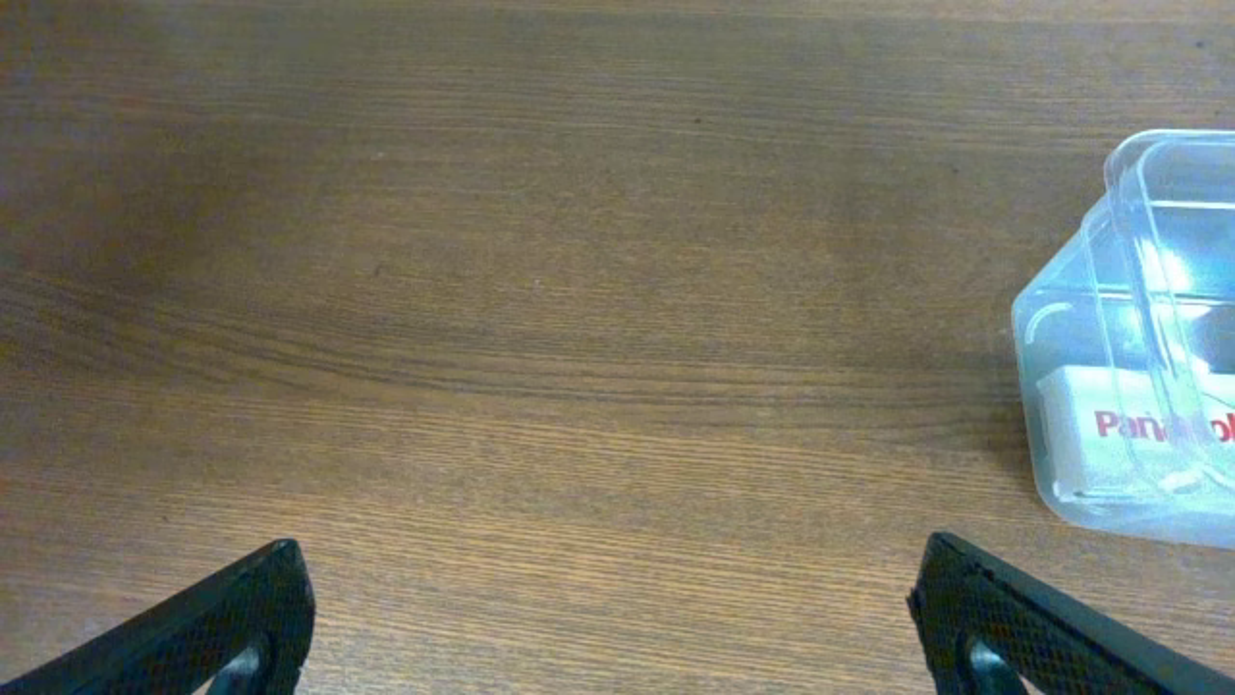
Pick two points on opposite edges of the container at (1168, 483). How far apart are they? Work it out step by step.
Actual span ≈ 15.8 cm
Edge pixels: (1124, 143), (1124, 531)
Span in the image = 531 − 143 = 388 px
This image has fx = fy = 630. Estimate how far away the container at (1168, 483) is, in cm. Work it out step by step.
Depth = focal length × actual span ÷ span in the image = 630 × 15.8 ÷ 388 = 25.7 cm
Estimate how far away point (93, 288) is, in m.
0.35
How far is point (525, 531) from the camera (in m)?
0.28
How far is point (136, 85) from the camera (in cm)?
42.6
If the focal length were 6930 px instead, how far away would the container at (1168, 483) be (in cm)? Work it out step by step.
Depth = focal length × actual span ÷ span in the image = 6930 × 15.8 ÷ 388 = 282.2 cm
